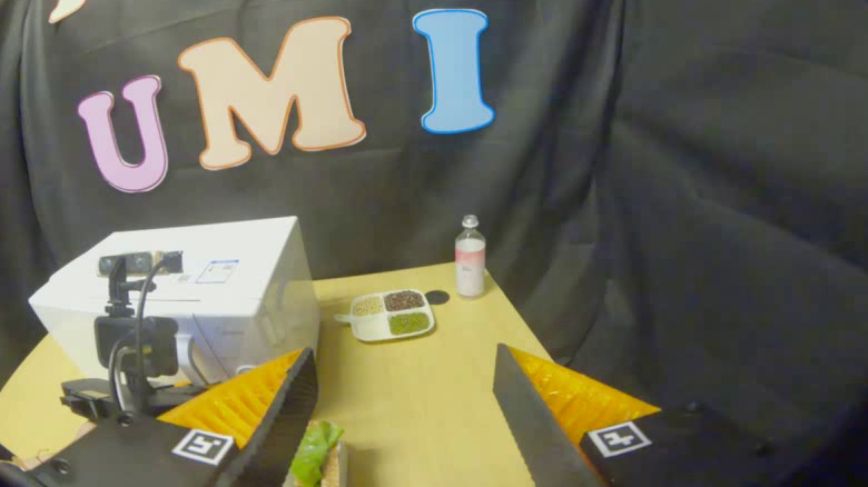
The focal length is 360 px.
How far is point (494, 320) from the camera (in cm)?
61.1
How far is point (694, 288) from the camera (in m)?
0.522
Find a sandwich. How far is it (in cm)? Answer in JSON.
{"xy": [318, 454], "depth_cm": 25.5}
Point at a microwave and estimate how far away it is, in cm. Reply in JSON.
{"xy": [235, 295], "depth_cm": 36.0}
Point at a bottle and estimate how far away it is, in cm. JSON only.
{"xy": [467, 242], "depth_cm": 65.5}
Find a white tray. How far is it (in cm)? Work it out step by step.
Location: (373, 322)
Opposite edges: (346, 322), (431, 309)
Span in pixels = √((431 − 346)² + (322 − 309)²) = 86 px
Actual span ≈ 16.6 cm
Depth = focal length × actual span / span in pixels = 360 × 16.6 / 86 = 69.5 cm
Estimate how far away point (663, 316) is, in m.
0.608
